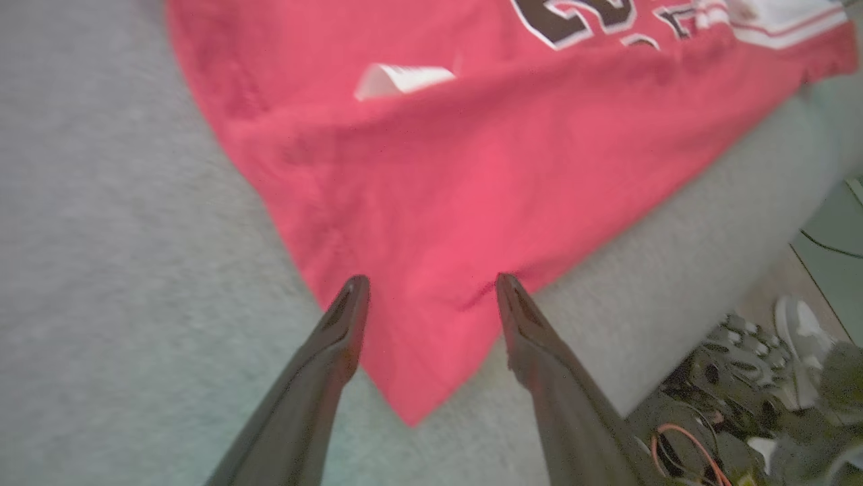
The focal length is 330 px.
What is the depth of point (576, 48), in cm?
15.6
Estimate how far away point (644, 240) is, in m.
0.162
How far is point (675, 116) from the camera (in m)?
0.178
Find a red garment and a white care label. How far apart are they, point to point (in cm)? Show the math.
Red garment: at (454, 183), depth ≈ 13.4 cm
White care label: at (388, 79), depth ≈ 12.0 cm
Offset across the image ≈ 4.3 cm
Depth offset = 13.4 − 12.0 = 1.4 cm
Straight-line distance = √(offset across the image² + depth offset²) = √(4.3² + 1.4²) = 4.5 cm
